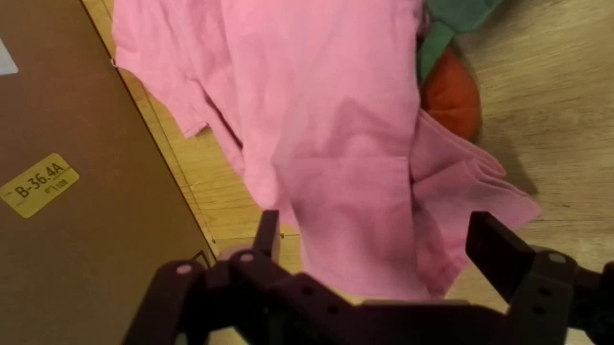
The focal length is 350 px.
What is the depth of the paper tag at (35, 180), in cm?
23.3
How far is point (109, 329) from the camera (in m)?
0.272
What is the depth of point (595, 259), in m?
0.217
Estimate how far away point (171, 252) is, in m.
0.331
